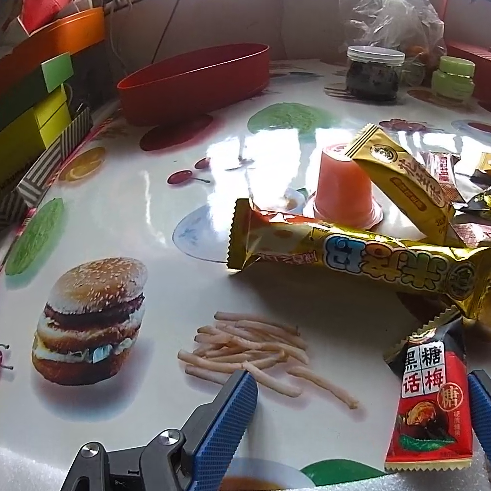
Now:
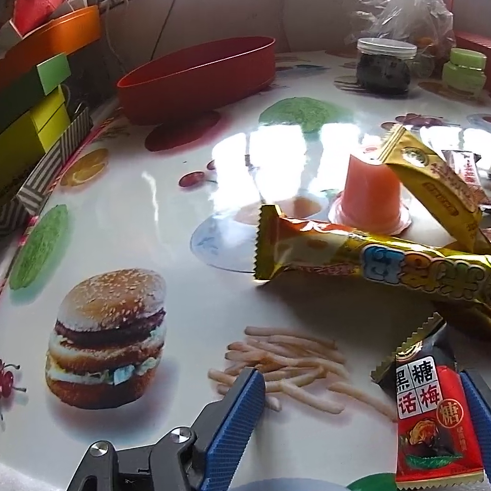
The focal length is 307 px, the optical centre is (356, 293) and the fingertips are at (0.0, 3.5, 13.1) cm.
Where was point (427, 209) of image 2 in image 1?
[396, 203]
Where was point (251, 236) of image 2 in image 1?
[226, 228]
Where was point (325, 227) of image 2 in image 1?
[294, 219]
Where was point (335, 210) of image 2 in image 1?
[311, 206]
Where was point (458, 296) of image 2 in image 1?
[420, 286]
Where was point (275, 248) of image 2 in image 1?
[247, 239]
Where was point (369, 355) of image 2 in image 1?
[333, 343]
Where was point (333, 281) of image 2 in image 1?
[299, 271]
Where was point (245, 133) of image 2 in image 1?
[235, 136]
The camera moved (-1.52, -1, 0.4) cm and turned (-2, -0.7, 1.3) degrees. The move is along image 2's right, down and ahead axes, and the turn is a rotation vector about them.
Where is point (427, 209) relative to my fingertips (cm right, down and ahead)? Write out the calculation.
Same point in image 1: (396, 203)
Lens distortion: too large to triangulate
Estimated depth ~ 15.3 cm
Right of the camera ~ 3.7 cm
Down from the camera ~ -4.4 cm
Offset = (right, down, depth) - fingertips = (3.7, -4.4, 15.3) - (0.0, 3.5, 13.1) = (3.7, -7.9, 2.2) cm
Between the fingers? no
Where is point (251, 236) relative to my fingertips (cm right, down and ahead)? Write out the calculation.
Same point in image 1: (226, 228)
Lens distortion: too large to triangulate
Estimated depth ~ 16.4 cm
Right of the camera ~ -5.9 cm
Down from the camera ~ -3.2 cm
Offset = (right, down, depth) - fingertips = (-5.9, -3.2, 16.4) - (0.0, 3.5, 13.1) = (-5.9, -6.7, 3.3) cm
Between the fingers? no
